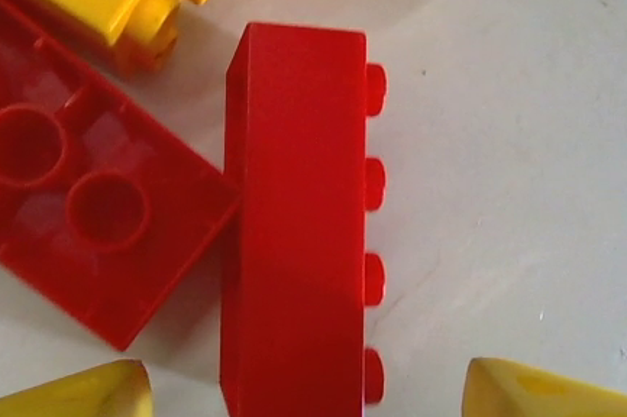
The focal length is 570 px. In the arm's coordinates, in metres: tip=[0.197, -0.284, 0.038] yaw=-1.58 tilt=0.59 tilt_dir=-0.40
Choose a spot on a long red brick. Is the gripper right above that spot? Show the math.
Long red brick: at (296, 249)
Going straight down, the gripper lands at: (307, 389)
Offset right in the picture ≈ -0.004 m
Offset up in the picture ≈ 0.023 m
Picture right, in the arm's axes = (cos(yaw), sin(yaw)) = (cos(-1.58), sin(-1.58)) = (-0.009, -1.000)
Picture up, in the arm's axes = (-sin(yaw), cos(yaw)) = (1.000, -0.009)
Move = offset right * picture right + offset up * picture up = -0.004 * (-0.009, -1.000) + 0.023 * (1.000, -0.009) = (0.023, 0.004) m
Goal = tip + move = (0.197, -0.284) + (0.023, 0.004) = (0.220, -0.280) m
Distance to move = sqrt(0.023^2 + 0.004^2) = 0.023 m
Lined up (within 0.02 m)? 0.023 >= 0.02, so no
